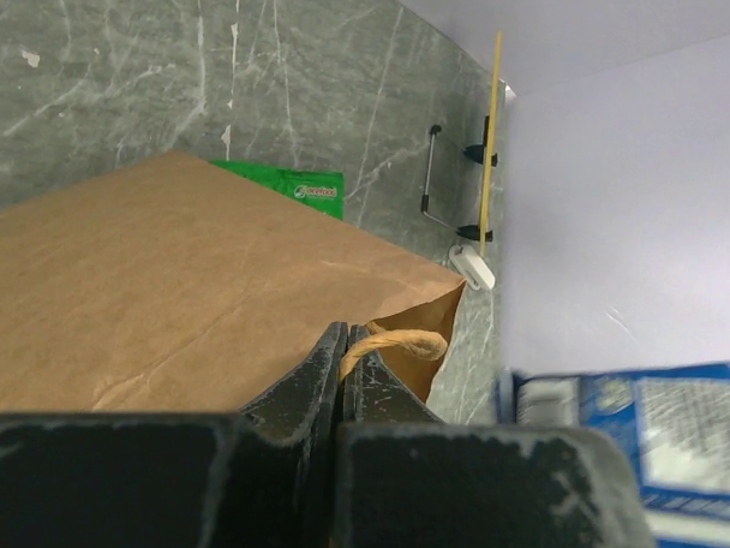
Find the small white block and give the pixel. (473,266)
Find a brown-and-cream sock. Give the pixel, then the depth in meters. No brown-and-cream sock in this image.
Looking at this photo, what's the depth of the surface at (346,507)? 0.031 meters.
